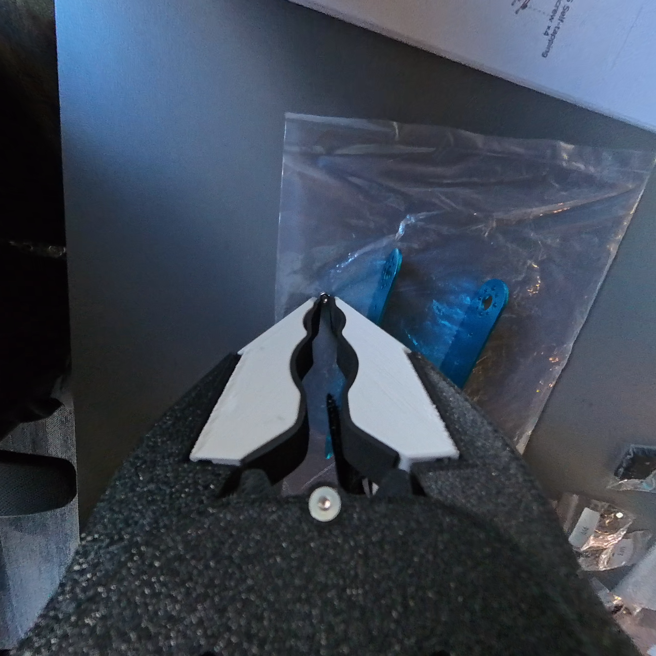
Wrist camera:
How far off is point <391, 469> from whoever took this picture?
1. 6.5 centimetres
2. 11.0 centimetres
1
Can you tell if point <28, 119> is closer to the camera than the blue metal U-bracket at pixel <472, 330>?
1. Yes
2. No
2
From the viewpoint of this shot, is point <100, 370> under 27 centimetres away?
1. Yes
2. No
1
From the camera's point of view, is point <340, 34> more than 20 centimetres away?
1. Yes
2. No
2
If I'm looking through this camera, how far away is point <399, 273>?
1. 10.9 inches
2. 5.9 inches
2
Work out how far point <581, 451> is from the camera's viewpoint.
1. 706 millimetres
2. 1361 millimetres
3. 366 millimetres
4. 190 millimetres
4
